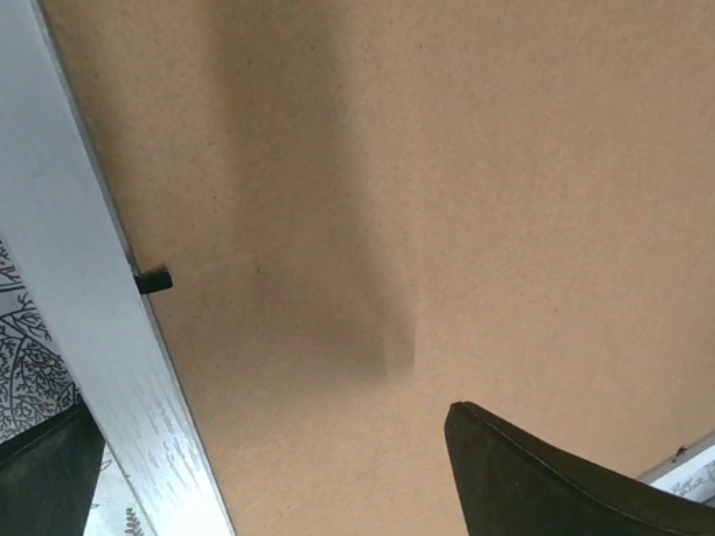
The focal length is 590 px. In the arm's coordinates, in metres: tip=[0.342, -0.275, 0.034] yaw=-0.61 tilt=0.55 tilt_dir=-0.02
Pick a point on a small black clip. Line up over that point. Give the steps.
Small black clip: pixel (153, 280)
Going straight down, the gripper lands at: (270, 397)
Offset right in the picture ~ -0.026 m
Offset up in the picture ~ 0.039 m
Picture right, in the arm's axes = (cos(yaw), sin(yaw)) = (cos(-0.61), sin(-0.61)) = (0.820, -0.573)
Picture up, in the arm's axes = (-sin(yaw), cos(yaw)) = (0.573, 0.820)
Move = offset right * picture right + offset up * picture up = -0.026 * (0.820, -0.573) + 0.039 * (0.573, 0.820) = (0.001, 0.047) m
New position = tip + move = (0.342, -0.275) + (0.001, 0.047) = (0.343, -0.228) m
Length of the move = sqrt(0.001**2 + 0.047**2) = 0.047 m
Lined up before moving (within 0.02 m)? 0.047 >= 0.02, so no
